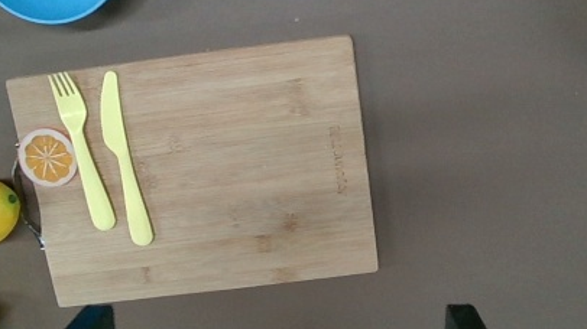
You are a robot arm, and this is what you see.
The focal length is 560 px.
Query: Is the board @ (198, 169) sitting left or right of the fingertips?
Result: Left, no doubt.
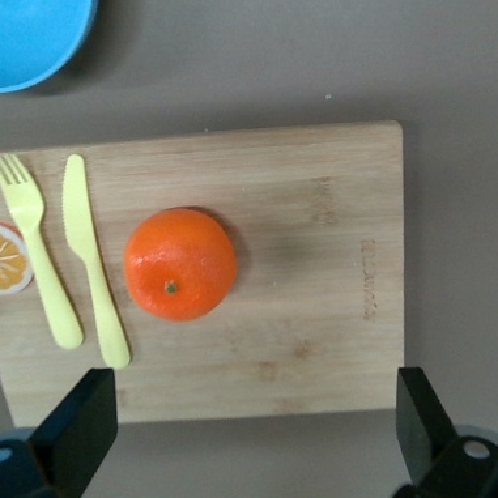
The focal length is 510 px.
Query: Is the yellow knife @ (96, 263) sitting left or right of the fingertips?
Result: Left, no doubt.
